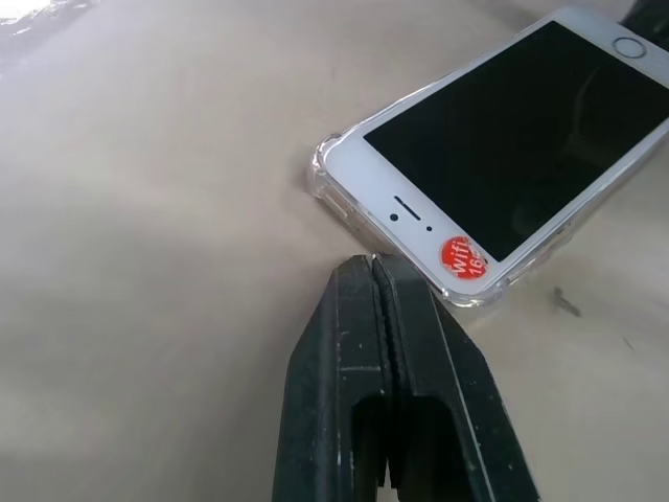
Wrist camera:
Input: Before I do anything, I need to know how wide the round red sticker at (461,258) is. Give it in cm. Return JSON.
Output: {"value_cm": 1.1}
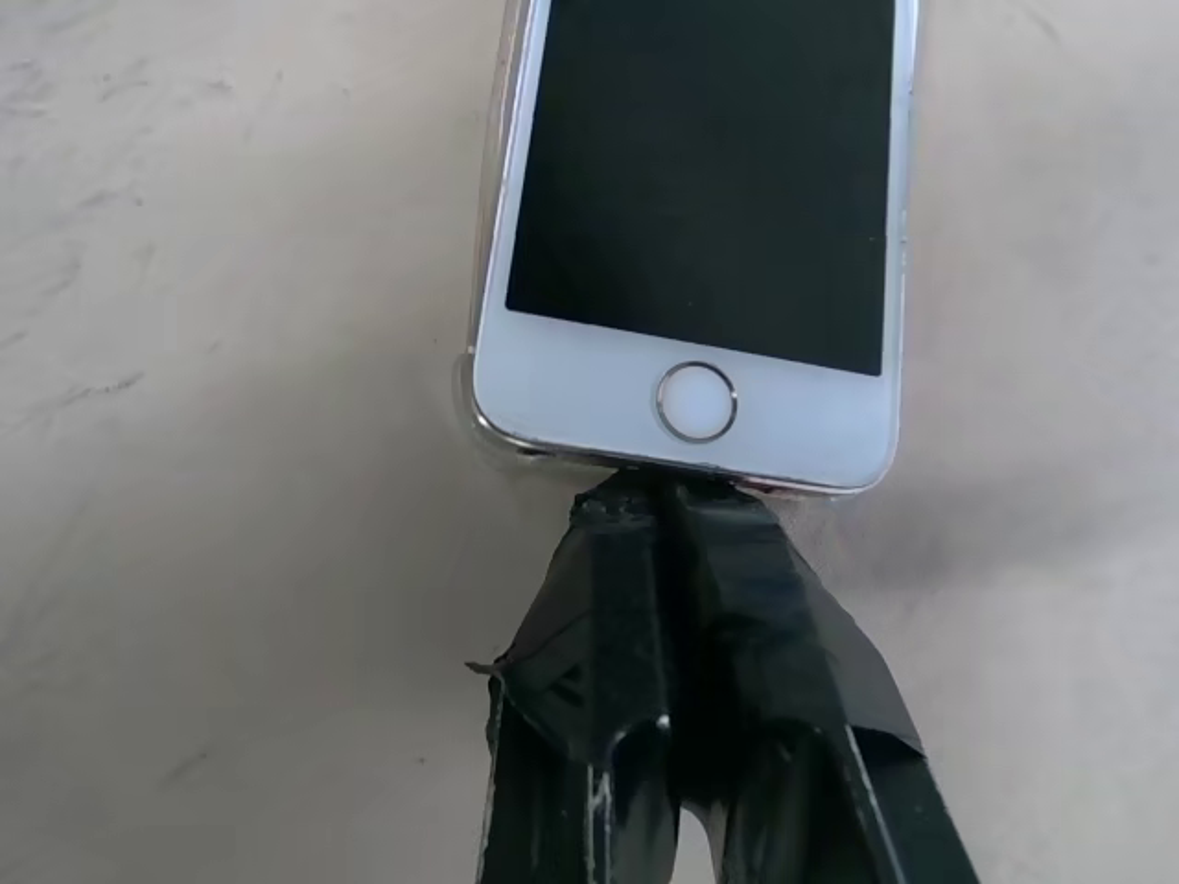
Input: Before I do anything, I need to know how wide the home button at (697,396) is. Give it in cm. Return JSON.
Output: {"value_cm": 1.1}
